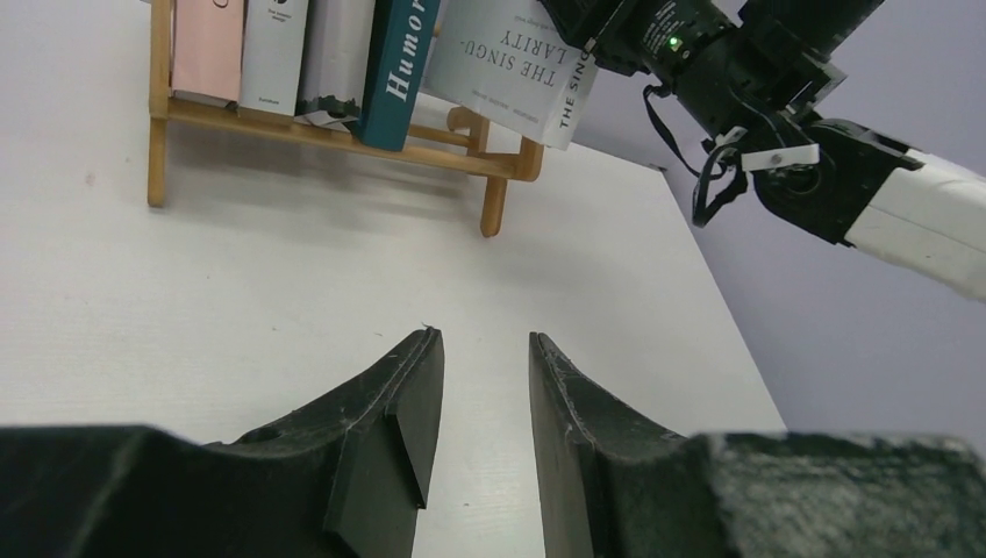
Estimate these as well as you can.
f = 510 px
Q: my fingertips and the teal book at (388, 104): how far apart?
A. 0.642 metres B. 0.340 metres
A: B
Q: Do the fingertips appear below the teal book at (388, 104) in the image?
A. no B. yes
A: B
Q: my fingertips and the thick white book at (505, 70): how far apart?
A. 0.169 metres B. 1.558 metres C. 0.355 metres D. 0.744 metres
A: C
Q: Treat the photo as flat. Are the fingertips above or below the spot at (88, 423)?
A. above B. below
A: A
